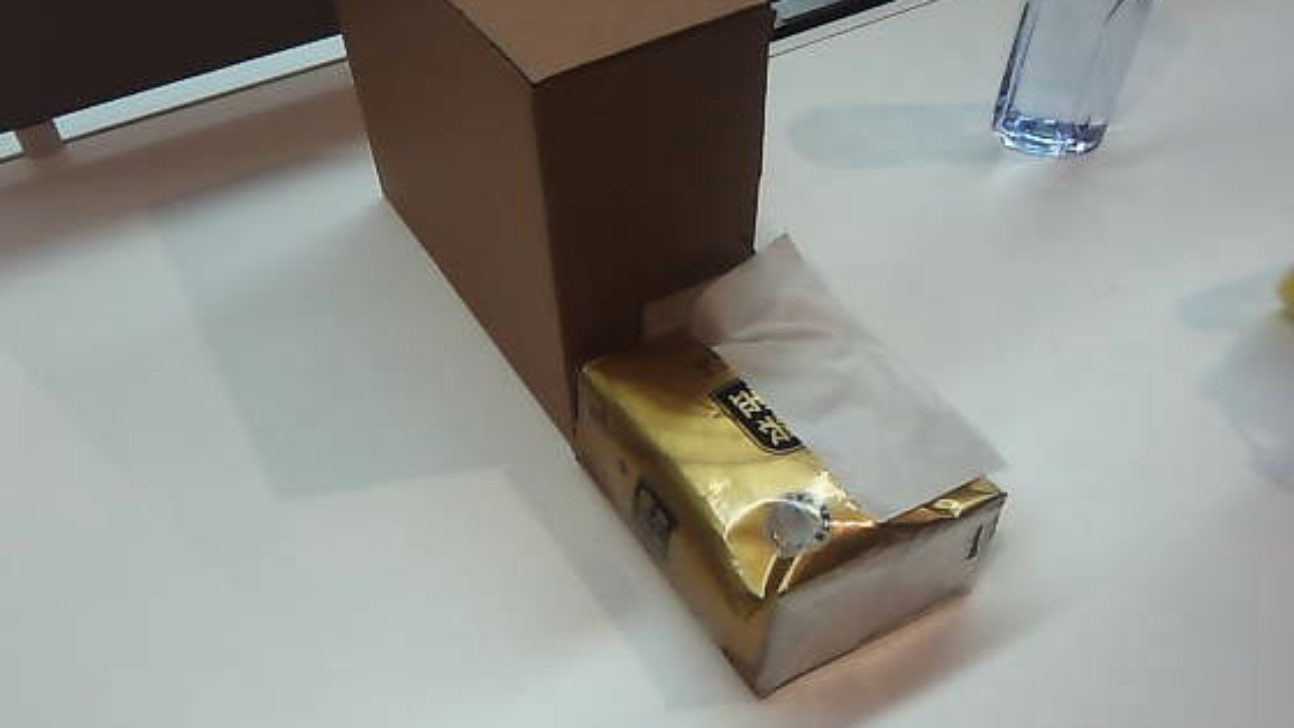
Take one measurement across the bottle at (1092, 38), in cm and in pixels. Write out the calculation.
Real span ≈ 5.9 cm
Edges: (1023, 14), (1132, 52)
Span in pixels = √((1132 − 1023)² + (52 − 14)²) = 115 px
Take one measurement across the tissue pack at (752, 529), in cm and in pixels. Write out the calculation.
Real span ≈ 15.0 cm
Edges: (577, 446), (921, 609)
Span in pixels = √((921 − 577)² + (609 − 446)²) = 381 px
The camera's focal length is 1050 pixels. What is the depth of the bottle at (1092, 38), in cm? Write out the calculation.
Depth = focal length × real span / span in pixels = 1050 × 5.9 / 115 = 53.9 cm
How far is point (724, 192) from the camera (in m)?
0.391
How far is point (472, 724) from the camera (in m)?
0.373
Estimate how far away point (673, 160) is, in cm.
36.9
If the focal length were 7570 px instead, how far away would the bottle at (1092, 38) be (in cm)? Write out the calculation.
Depth = focal length × real span / span in pixels = 7570 × 5.9 / 115 = 388.4 cm
